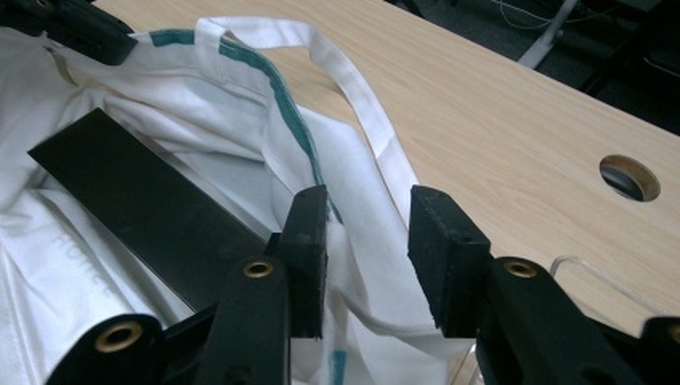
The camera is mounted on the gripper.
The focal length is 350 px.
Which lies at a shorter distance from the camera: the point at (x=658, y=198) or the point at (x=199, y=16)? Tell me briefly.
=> The point at (x=658, y=198), I think.
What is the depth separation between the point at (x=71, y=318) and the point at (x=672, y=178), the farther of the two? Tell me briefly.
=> 108 millimetres more distance.
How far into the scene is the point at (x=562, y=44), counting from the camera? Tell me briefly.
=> It's 1453 millimetres away.
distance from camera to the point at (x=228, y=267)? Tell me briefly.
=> Its depth is about 179 millimetres.
